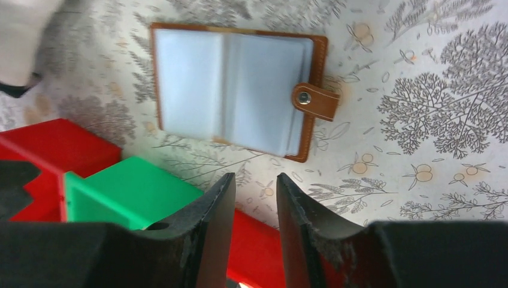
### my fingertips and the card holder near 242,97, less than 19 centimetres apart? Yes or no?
Yes

